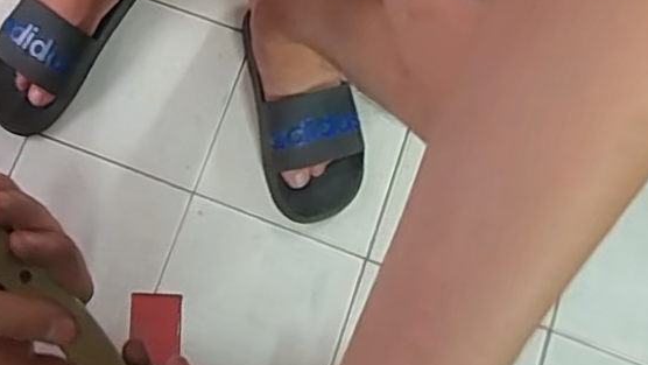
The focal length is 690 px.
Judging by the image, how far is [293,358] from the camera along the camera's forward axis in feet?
2.43

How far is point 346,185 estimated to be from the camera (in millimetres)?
774

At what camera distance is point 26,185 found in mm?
717

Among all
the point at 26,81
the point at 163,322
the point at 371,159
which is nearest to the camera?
the point at 163,322

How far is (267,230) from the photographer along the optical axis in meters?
0.76

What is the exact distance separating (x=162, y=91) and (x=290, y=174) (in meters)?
0.17

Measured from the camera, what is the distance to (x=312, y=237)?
768 millimetres

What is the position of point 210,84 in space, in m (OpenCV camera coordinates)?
(-0.132, -0.113, 0.788)

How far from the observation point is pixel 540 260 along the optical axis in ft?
0.92

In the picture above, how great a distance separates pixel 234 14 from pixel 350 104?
17.8 cm

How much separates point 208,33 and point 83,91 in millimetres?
161

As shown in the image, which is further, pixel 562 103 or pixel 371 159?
pixel 371 159

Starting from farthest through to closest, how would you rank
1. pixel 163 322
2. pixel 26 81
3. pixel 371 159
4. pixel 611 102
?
1. pixel 371 159
2. pixel 26 81
3. pixel 163 322
4. pixel 611 102

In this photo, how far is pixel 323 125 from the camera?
0.74m

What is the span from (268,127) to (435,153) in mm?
456

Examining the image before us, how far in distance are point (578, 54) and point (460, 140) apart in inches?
1.96

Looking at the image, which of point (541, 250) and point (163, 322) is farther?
point (163, 322)

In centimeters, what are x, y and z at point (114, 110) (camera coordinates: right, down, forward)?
(-23.7, -8.2, 75.4)

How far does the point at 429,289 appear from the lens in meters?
0.28

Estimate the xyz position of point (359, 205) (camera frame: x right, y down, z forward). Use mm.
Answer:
(32, 24, 783)

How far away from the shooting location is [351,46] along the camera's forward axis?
0.49 m
